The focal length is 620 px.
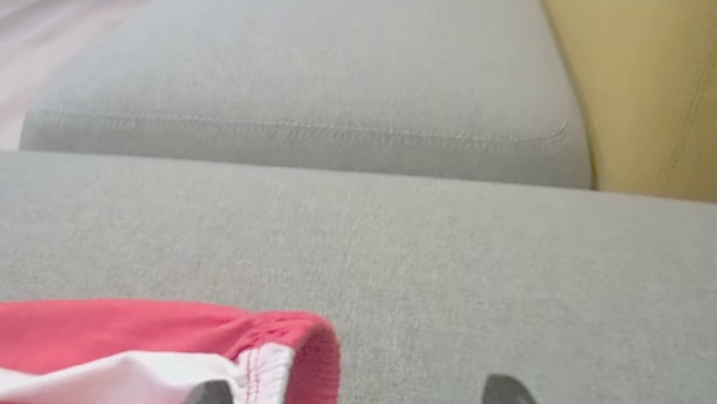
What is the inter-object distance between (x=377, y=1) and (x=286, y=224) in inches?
20.74

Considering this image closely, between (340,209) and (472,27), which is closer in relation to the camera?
(340,209)

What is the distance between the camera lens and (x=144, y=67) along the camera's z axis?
649 millimetres

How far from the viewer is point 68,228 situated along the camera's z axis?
0.33 metres

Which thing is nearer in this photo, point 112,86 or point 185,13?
point 112,86

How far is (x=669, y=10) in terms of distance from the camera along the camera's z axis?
0.51 metres

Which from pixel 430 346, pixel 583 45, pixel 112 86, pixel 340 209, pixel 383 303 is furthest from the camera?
pixel 583 45

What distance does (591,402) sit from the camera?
227 mm

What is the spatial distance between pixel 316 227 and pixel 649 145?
1.077 feet

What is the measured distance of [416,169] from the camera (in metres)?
0.57

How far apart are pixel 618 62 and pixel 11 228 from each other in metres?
0.52

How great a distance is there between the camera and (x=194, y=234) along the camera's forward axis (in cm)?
33.0

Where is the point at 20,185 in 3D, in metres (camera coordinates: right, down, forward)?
(-0.208, -0.010, 0.389)

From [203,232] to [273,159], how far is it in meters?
0.25

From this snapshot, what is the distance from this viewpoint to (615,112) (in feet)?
1.93

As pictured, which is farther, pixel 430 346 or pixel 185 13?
pixel 185 13

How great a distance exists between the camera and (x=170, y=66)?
645 mm

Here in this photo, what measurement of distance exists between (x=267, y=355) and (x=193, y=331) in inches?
1.42

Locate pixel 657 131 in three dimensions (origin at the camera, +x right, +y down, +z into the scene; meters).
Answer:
(0.239, -0.054, 0.523)

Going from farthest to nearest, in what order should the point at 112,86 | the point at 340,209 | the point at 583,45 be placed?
1. the point at 583,45
2. the point at 112,86
3. the point at 340,209

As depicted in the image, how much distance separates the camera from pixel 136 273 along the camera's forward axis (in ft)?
0.96

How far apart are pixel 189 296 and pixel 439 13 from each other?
59.0cm

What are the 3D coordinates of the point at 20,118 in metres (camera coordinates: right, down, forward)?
(-0.769, -0.185, 1.469)
